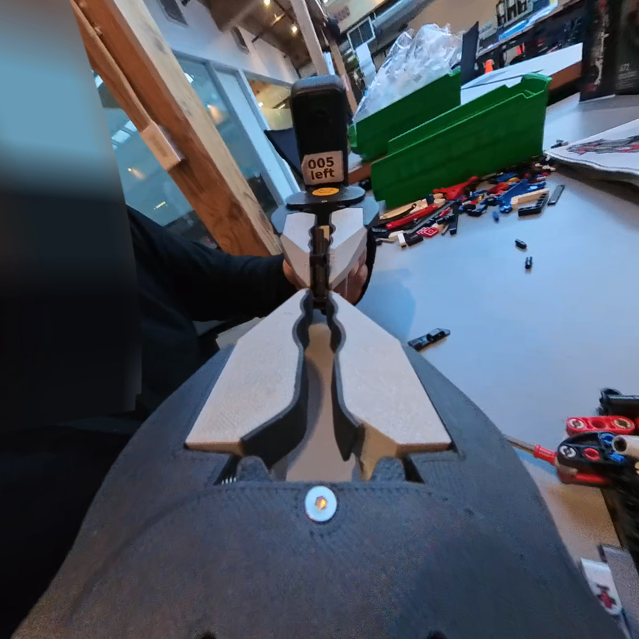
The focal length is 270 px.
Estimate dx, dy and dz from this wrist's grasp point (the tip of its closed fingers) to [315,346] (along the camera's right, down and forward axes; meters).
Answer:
(-0.005, 0.047, 0.177)

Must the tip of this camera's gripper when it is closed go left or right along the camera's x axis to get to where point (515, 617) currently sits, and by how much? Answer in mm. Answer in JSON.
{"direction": "right", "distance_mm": 28}

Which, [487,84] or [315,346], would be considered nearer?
[315,346]

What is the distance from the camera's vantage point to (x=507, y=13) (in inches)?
159.65

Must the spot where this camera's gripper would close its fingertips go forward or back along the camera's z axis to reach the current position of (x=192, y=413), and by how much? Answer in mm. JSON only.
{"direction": "back", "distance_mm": 82}

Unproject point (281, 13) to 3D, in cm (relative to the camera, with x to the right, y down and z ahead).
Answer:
(-69.6, -564.8, 494.3)

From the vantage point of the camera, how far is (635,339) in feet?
0.570

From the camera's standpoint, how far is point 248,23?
469.5 cm

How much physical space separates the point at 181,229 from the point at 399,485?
425.7 cm

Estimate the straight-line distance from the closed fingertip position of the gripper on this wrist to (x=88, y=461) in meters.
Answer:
0.243

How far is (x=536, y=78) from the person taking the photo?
450 millimetres

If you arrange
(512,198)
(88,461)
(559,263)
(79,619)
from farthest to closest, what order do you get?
(512,198)
(559,263)
(88,461)
(79,619)

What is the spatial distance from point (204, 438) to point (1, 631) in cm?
27.9

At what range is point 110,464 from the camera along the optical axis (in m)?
0.235

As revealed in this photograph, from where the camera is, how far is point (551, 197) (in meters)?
0.334

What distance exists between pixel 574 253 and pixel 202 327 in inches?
21.28

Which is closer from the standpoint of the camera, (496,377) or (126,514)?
(126,514)

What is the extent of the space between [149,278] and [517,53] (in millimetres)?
5930

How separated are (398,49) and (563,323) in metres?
0.865

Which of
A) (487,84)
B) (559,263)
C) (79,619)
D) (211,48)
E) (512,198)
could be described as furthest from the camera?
(211,48)

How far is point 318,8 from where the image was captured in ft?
16.292

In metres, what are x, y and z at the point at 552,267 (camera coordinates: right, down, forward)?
(0.220, -0.049, 0.252)

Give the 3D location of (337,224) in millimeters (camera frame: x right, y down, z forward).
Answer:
(13, -70, 198)

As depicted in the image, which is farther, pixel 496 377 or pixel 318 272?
pixel 496 377

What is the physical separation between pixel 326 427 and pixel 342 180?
0.234m

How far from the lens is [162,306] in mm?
344

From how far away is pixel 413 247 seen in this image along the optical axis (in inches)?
16.16
